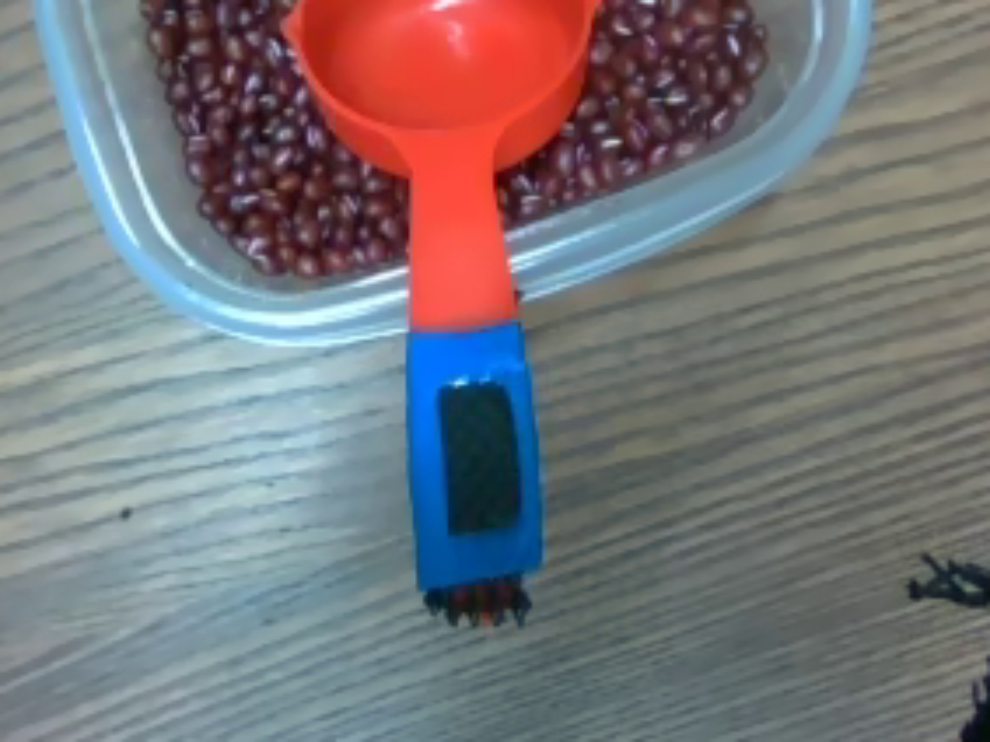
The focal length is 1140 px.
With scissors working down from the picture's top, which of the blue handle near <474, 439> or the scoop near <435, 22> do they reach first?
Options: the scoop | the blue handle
the scoop
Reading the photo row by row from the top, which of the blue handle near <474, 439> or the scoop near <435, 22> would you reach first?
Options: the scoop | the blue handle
the scoop
